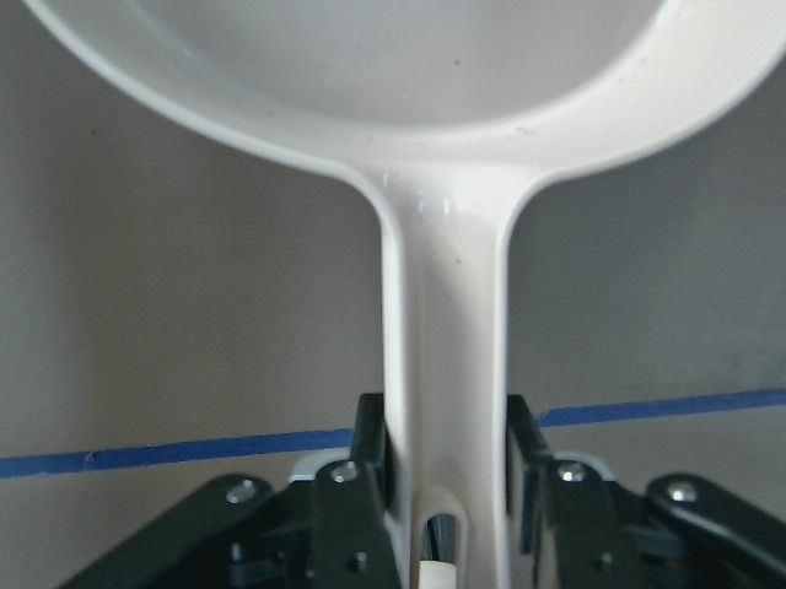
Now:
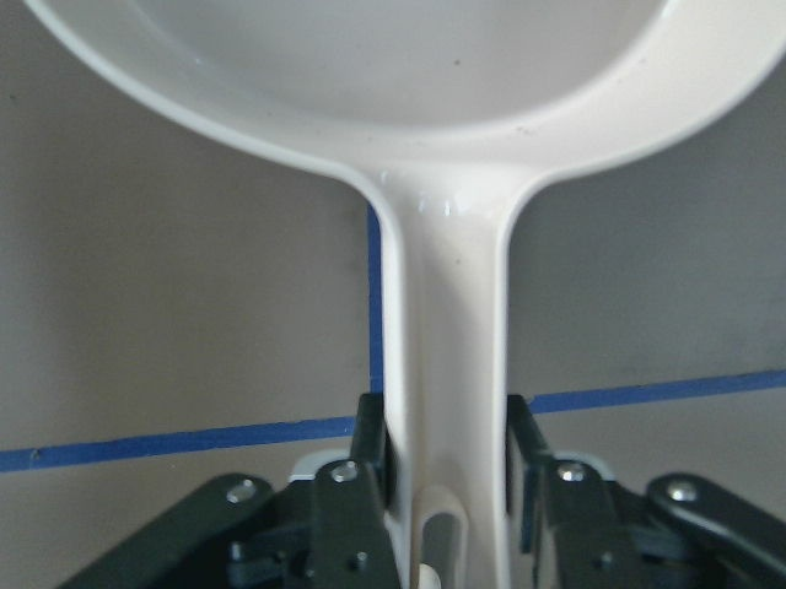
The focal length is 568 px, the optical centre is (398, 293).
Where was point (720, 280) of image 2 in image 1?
[720, 303]
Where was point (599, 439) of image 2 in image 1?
[607, 452]
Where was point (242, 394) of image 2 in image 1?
[275, 405]
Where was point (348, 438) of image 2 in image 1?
hidden
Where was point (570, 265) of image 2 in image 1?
[581, 288]
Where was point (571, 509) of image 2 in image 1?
on the gripper
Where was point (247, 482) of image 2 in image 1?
on the gripper
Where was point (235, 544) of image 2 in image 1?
on the gripper
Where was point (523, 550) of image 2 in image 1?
on the gripper
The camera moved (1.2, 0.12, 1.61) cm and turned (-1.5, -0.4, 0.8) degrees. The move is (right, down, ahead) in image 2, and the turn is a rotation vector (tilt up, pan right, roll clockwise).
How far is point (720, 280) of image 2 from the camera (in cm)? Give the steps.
Match in image 1: (720, 303)
Lens distortion: small
Without the rotation = (720, 303) rotated by (1.5, 0.4, -0.8) degrees = (725, 284)
Disparity in x = 725 - 720 = 5 px, too small to triangulate
Estimated depth ~ 25.1 cm
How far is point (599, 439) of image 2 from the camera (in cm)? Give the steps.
Match in image 1: (607, 452)
Lens distortion: small
Without the rotation = (607, 452) rotated by (1.5, 0.4, -0.8) degrees = (612, 434)
Disparity in x = 612 - 599 = 13 px
Pixels from centre = 612 - 398 = 214 px
Depth = (focal length * move right - pixels from centre * move ahead) / disparity = (568 * 1.2 - 214 * 1.61) / 13 = (681.6 - 344.54) / 13 = 337.06 / 13 = 25.9 cm
